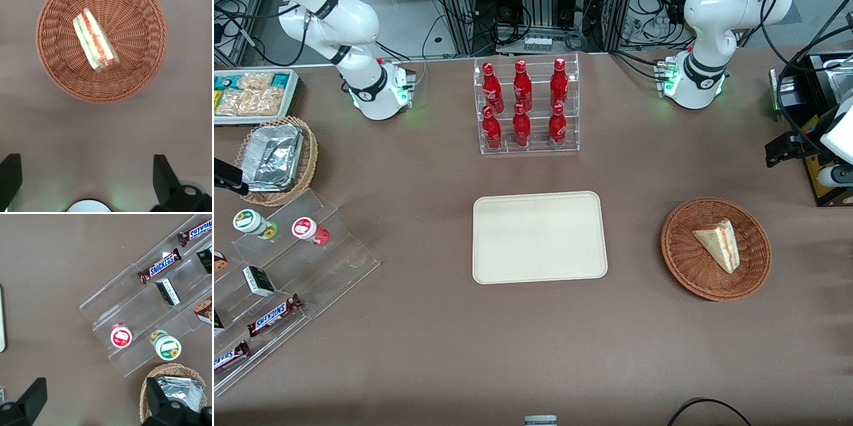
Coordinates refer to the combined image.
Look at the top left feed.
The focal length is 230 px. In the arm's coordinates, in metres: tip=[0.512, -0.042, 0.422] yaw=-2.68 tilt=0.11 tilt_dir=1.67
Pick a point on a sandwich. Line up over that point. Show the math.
Sandwich: at (95, 40)
Spot straight below the gripper: (106, 62)
Error right in the picture ≈ -0.018 m
Error up in the picture ≈ 0.063 m
Picture right, in the arm's axes = (cos(yaw), sin(yaw)) = (cos(-2.68), sin(-2.68)) = (-0.895, -0.445)
Picture up, in the arm's axes = (-sin(yaw), cos(yaw)) = (0.445, -0.895)
Move = error right × picture right + error up × picture up = -0.018 × (-0.895, -0.445) + 0.063 × (0.445, -0.895) = (0.044, -0.048) m
Goal = tip + move = (0.512, -0.042) + (0.044, -0.048) = (0.556, -0.090) m
Distance to move = √(0.044² + (-0.048)²) = 0.065 m
Lined up before the move (within 0.02 m)? 0.065 ≥ 0.02, so no
